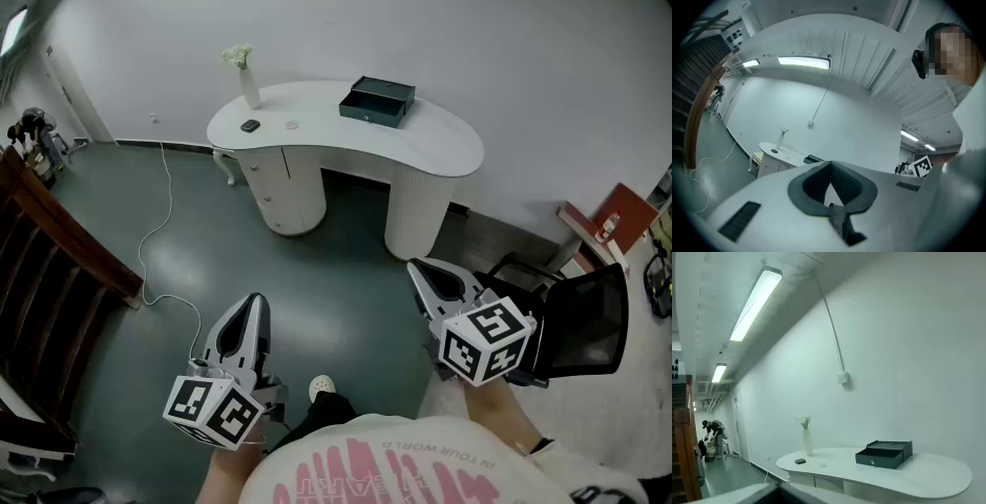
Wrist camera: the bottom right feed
How far off is the box located at <885, 453> from whoever took this picture (m)? Digits only.
0.82
Guess how far the point at <815, 338> is from the lens. Answer in m. Digits only.
1.59
Can you tell me which is farther away, the point at <835, 350> or the point at <788, 331>?
point at <788, 331>
The point at <745, 413>: less than 5 meters from camera? Yes or no?
Yes
Is it the point at <818, 295> or the point at <680, 444> that's closer to the camera?
point at <680, 444>
Distance of the point at <804, 373> from the lens (m)? Digits only.
1.68
